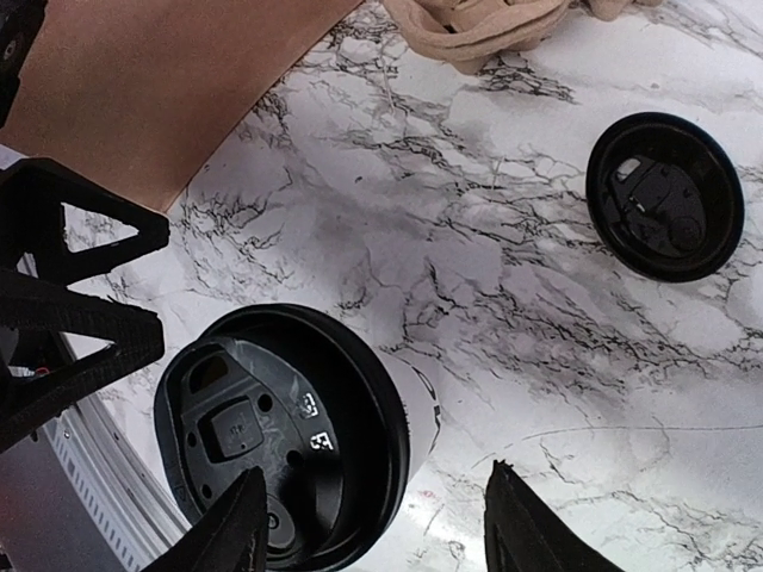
Give me the depth of the lid. Tell me briefly.
=> Approximately 4.0 inches.
How much lateral travel brings the tool tip in line with the lid? Tell me briefly.
=> 1.0 inches to the left or so.
